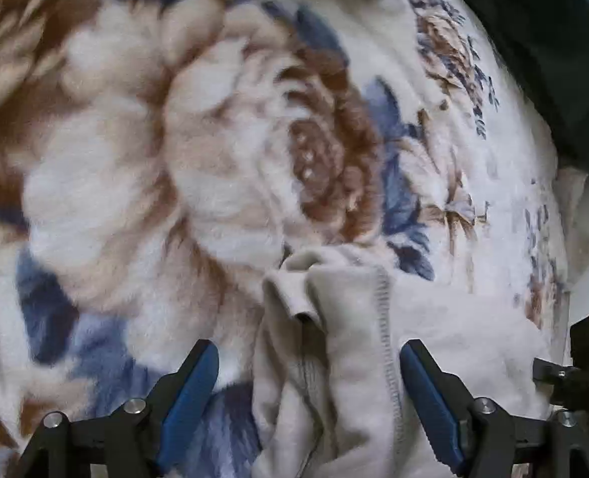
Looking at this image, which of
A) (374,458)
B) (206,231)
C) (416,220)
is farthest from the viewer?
(416,220)

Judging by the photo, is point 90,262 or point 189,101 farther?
point 189,101

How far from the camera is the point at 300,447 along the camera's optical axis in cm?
9.5

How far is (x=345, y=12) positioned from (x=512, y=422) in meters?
0.249

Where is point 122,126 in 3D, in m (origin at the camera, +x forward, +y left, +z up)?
(0.095, 0.062, 0.042)

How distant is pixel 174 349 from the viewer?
0.313 ft

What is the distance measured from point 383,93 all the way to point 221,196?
135mm

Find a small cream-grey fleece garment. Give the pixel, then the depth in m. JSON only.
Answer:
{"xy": [346, 372], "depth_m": 0.094}

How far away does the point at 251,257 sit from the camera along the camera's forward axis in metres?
0.119

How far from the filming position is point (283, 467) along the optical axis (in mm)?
93

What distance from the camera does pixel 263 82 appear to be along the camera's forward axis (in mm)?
134

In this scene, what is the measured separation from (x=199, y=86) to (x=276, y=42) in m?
0.057

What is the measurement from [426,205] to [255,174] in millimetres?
119

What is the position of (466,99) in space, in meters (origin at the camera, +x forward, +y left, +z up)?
(0.244, -0.163, 0.139)

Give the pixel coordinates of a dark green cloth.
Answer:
(557, 45)

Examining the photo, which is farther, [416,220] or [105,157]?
[416,220]

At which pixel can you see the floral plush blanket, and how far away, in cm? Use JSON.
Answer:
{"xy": [104, 146], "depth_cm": 9.1}

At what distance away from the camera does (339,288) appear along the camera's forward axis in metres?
0.099

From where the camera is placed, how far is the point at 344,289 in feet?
0.325

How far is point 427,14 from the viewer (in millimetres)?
242
